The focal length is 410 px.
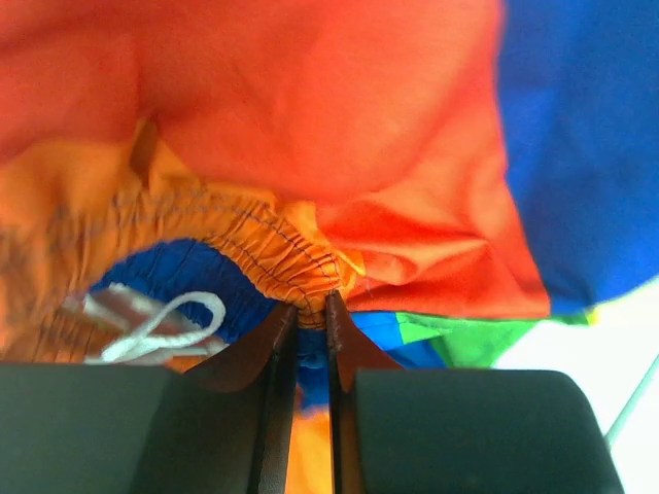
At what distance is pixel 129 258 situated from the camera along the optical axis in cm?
12.6

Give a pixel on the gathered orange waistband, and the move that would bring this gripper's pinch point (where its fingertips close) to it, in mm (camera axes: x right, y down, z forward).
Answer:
(293, 262), offset (-6, -13, -15)

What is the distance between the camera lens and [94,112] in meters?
0.112

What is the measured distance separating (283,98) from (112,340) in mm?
93

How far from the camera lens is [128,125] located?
0.117 metres

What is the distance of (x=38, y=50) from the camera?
10.1 centimetres

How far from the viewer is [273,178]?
13.1 centimetres

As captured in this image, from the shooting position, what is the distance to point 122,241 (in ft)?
0.405

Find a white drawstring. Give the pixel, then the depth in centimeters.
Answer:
(154, 324), 12.6 centimeters

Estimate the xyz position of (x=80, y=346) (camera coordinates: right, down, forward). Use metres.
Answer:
(-0.077, 0.030, 0.125)

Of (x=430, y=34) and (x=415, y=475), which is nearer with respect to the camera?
(x=415, y=475)

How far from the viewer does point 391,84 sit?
131 mm

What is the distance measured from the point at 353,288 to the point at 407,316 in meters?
0.026

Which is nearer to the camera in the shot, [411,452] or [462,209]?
[411,452]

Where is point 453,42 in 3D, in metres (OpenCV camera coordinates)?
(0.041, -0.069, 0.132)

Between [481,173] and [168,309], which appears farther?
[481,173]

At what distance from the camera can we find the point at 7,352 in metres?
0.116

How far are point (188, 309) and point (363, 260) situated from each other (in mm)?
61

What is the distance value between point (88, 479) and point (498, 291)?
0.151 m
